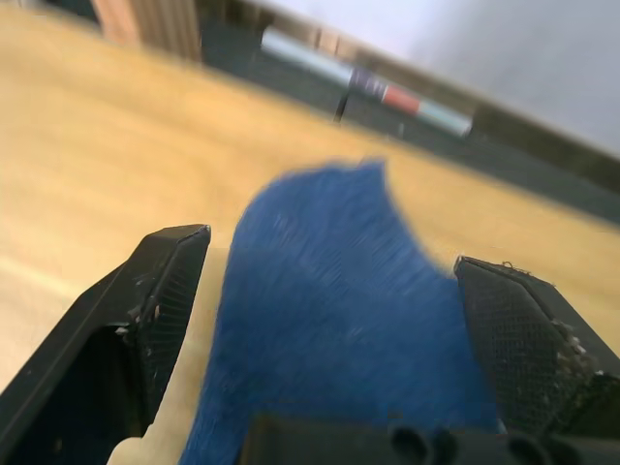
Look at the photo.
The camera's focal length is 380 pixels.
The camera is separated from the blue sock at pixel column 338, row 320 by 0.111 m.
Of the two, the spot at pixel column 69, row 251 and the spot at pixel column 570, row 392, the farther is the spot at pixel column 69, row 251.
Between the blue sock at pixel column 338, row 320 and the spot at pixel column 503, row 407, the distance is 0.047 m.
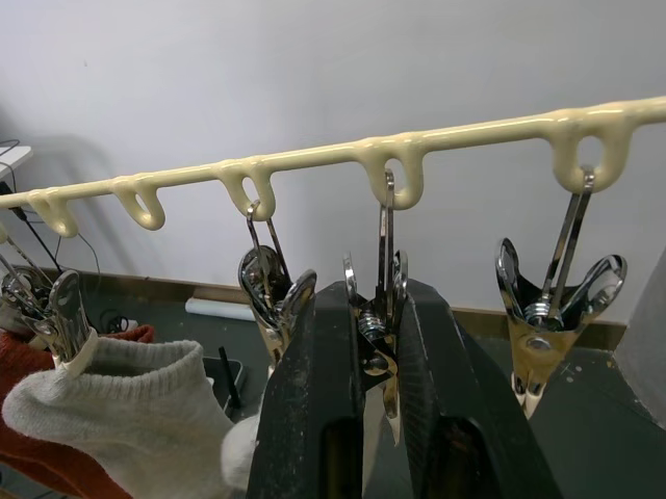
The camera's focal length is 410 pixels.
The camera is separated from the spot at pixel column 404, row 145 by 0.093 m.
Between the metal clip at pixel column 384, row 303 and the free clip at pixel column 556, row 317, the distance is 0.044 m.
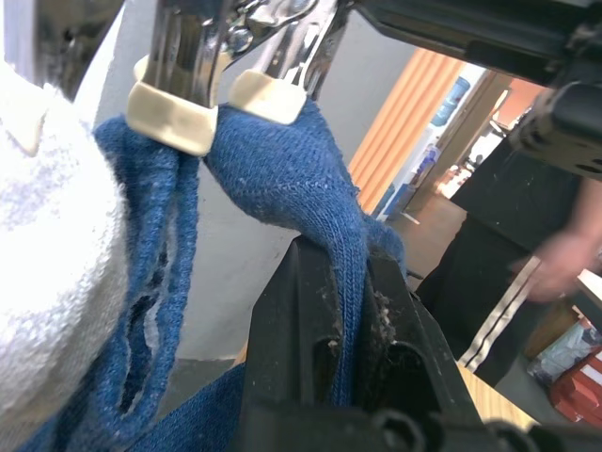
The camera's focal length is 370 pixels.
The camera is separated from the blue sock at pixel column 283, row 169 by 0.081 m.
Between the spot at pixel column 349, row 366 and the cream-padded clip at pixel column 268, row 94, the distance is 0.064 m.
